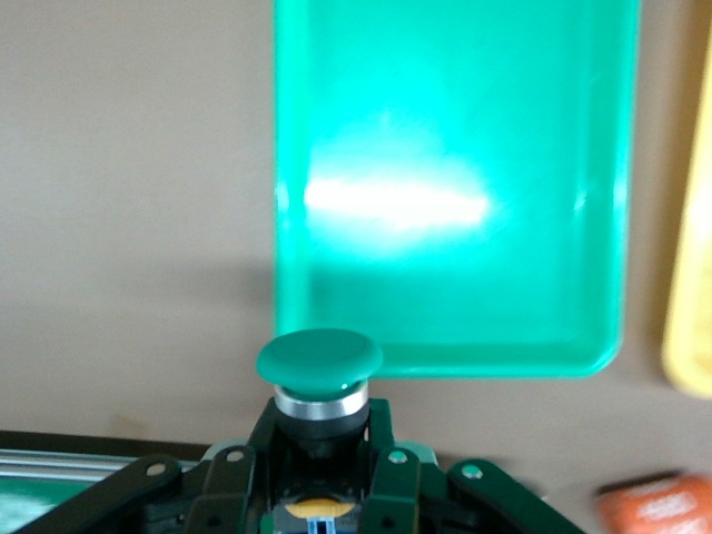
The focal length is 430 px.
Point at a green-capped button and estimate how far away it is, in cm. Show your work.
Location: (319, 362)
Opposite edges: (257, 364), (381, 364)
Size in the image = 381 - 257 = 124 px
Real size ≈ 4.0 cm
Distance = focal length × real size / size in the image = 430 × 4.0 / 124 = 13.9 cm
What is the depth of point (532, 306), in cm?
33.6
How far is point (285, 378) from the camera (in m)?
0.132
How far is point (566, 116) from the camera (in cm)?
32.4
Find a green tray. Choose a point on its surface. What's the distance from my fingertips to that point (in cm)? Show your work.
Where the fingertips would meet: pixel (330, 425), depth ≈ 16.4 cm
Green tray: pixel (453, 132), depth ≈ 32.4 cm
Ahead = object depth - fingertip depth = 32.4 - 16.4 = 16.0 cm
Right of the fingertips ≈ 8.2 cm
Down from the fingertips ≈ -16.2 cm
Distance = √(ahead² + right² + down²) = √(16.0² + 8.2² + (-16.2)²) = 24.2 cm
